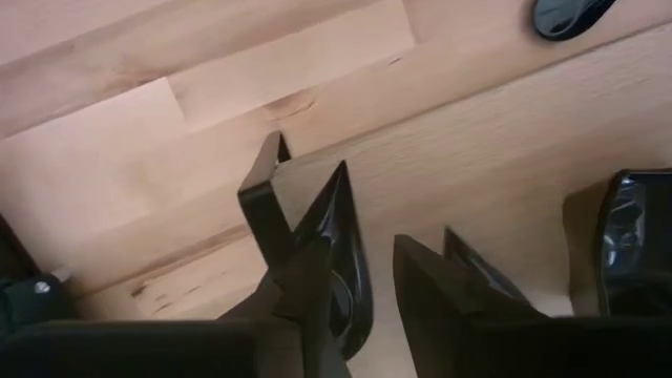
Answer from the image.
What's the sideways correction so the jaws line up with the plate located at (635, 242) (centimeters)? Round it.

Should be 11 cm to the right.

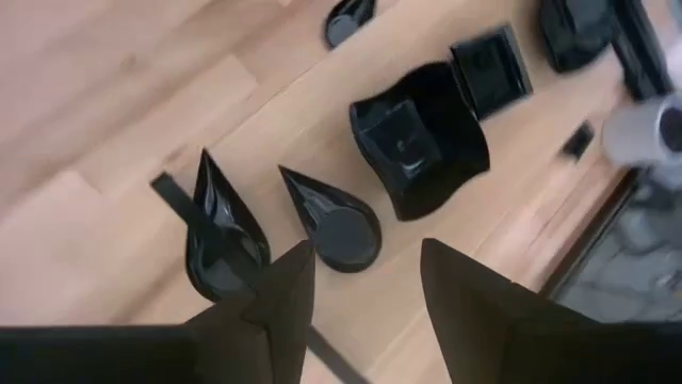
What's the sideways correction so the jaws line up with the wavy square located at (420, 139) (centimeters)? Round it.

Should be 5 cm to the right.

